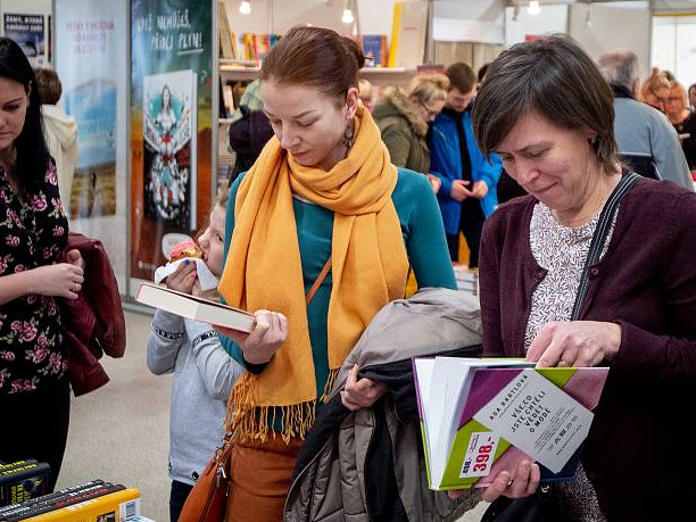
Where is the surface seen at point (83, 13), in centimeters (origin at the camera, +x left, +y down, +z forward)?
(202, -189, 815)

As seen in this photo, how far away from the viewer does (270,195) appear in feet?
7.44

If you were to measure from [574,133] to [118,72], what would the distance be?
22.2 feet

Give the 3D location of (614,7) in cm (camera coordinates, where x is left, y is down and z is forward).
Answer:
(-334, -317, 1351)

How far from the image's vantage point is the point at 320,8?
31.1 feet

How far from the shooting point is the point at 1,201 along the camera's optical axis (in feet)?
8.41

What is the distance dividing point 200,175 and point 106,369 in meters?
1.74

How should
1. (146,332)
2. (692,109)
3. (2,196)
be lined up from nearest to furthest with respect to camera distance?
(2,196) → (146,332) → (692,109)

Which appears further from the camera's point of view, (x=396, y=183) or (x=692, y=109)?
(x=692, y=109)

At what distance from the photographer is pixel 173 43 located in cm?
757

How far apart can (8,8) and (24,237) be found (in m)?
7.39

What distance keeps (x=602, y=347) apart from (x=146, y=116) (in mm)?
6670

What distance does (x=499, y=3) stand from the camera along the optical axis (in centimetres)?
1145

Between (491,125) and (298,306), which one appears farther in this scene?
(298,306)

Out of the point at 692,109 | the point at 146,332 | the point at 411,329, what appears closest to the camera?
the point at 411,329

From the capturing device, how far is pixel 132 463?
4.78 meters

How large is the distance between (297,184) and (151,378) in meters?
4.24

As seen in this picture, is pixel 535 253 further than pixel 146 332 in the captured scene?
No

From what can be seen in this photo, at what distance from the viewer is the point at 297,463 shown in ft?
6.97

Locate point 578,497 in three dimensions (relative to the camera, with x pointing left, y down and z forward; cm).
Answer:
(-37, 38, 170)

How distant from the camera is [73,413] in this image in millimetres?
5576

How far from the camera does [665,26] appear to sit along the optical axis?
14.3 meters

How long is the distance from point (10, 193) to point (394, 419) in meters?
1.15
